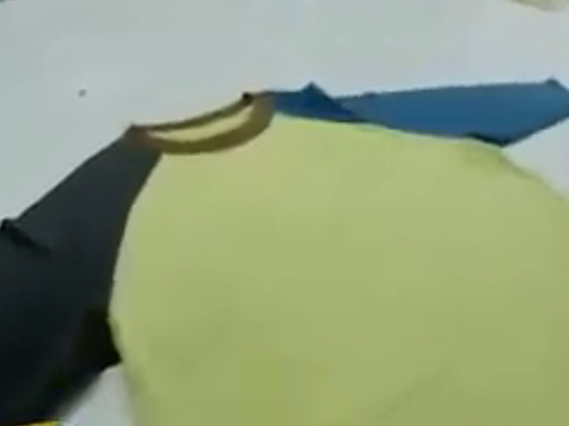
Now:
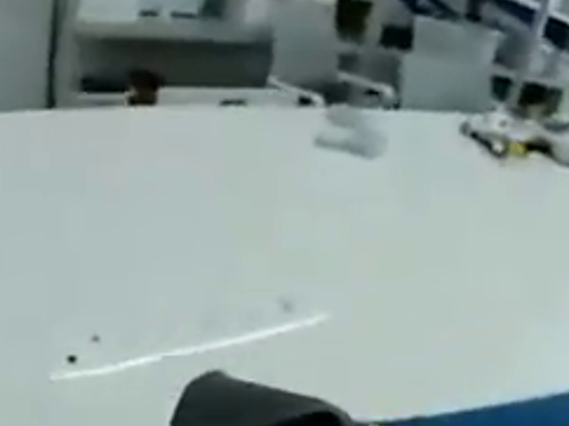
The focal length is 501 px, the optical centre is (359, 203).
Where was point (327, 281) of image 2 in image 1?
[285, 37]
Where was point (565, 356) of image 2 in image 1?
[499, 72]
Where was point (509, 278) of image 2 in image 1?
[440, 35]
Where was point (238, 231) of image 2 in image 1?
[203, 22]
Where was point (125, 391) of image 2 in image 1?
[133, 100]
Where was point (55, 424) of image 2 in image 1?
[76, 126]
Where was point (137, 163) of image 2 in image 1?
[106, 4]
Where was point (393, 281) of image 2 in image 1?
[340, 35]
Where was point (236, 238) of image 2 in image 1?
[203, 25]
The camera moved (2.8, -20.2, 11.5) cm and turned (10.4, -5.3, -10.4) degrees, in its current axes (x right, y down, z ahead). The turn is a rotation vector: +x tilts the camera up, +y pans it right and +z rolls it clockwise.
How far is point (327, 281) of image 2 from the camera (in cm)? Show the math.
Same point in image 1: (285, 37)
Lens distortion: too large to triangulate
Depth ≈ 56.9 cm
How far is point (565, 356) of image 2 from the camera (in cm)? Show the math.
Same point in image 1: (499, 72)
Lens distortion: too large to triangulate
Depth ≈ 54.5 cm
